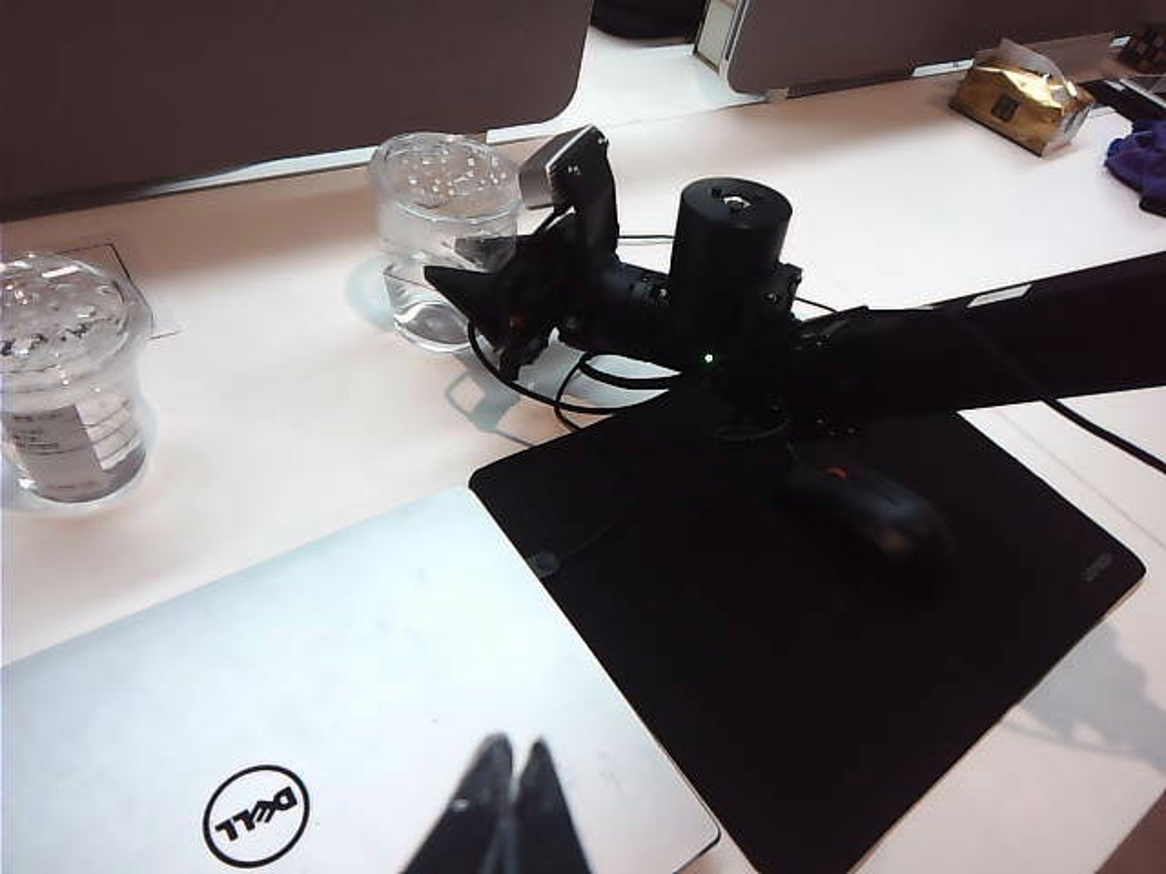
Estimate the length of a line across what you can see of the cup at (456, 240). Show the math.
Physical size: about 8.6 cm
Edge pixels: (380, 249), (516, 233)
Size in pixels = sqrt((516 - 380)^2 + (249 - 233)^2) = 137 px
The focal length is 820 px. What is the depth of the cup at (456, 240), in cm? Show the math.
Depth = focal length * physical size / size in pixels = 820 * 8.6 / 137 = 51.5 cm
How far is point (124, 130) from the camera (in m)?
0.57
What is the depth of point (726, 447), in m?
0.56
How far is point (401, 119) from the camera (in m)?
0.69
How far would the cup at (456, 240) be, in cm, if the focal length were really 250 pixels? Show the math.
Depth = focal length * physical size / size in pixels = 250 * 8.6 / 137 = 15.7 cm
